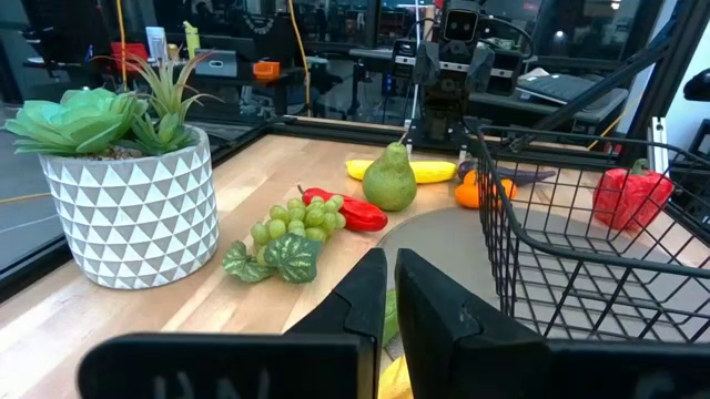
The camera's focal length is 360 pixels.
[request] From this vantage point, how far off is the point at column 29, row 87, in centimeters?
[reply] around 261.8 centimeters
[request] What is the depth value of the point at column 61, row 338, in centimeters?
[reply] around 28.7 centimeters
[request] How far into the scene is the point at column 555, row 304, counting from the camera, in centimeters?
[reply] around 35.4 centimeters
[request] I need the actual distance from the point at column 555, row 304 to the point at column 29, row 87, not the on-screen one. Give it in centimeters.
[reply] around 358.9 centimeters
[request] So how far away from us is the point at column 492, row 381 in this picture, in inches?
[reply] around 1.8 inches
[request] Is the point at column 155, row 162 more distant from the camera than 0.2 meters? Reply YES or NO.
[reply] YES
